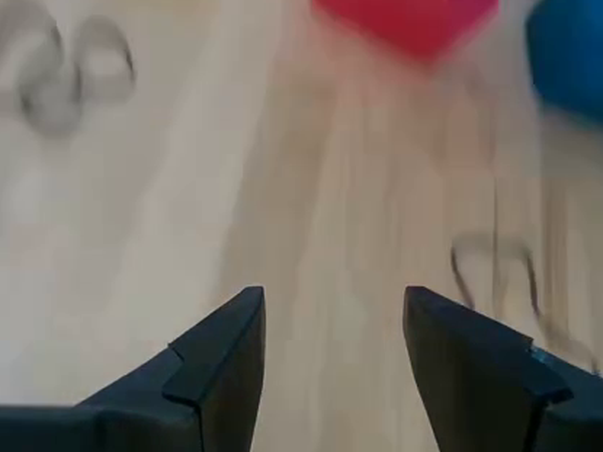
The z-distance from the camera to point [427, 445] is 267 mm.
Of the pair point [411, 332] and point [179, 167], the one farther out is point [179, 167].
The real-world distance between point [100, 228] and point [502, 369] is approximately 215 mm.
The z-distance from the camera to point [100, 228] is 237 mm.
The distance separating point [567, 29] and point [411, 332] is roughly 400 mm.
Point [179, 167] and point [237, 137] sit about 43 mm from each other.
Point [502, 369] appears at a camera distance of 68 mm.
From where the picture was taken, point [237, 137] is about 287 mm away.
